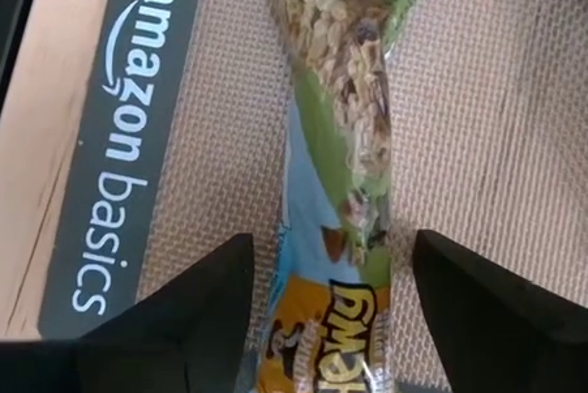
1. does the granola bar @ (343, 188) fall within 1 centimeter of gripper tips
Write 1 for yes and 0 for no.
0
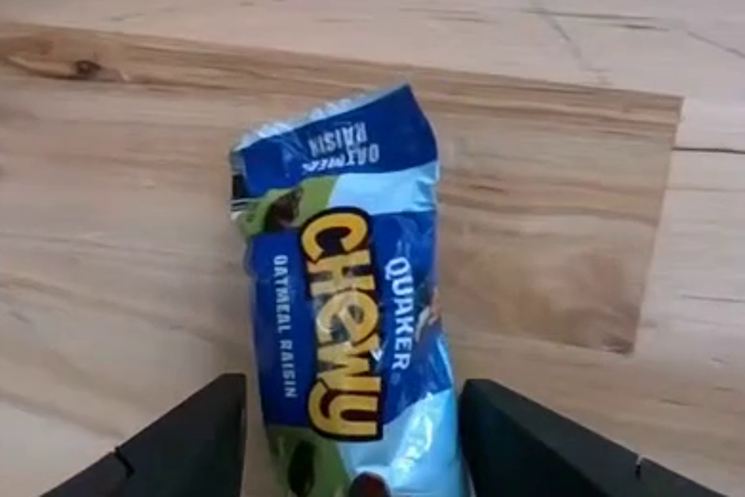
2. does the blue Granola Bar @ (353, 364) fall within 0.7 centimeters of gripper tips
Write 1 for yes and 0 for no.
0
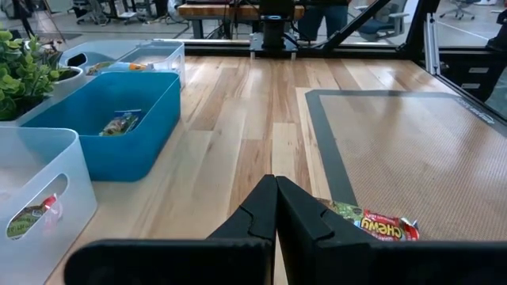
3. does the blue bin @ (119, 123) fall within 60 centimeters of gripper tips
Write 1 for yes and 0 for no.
1
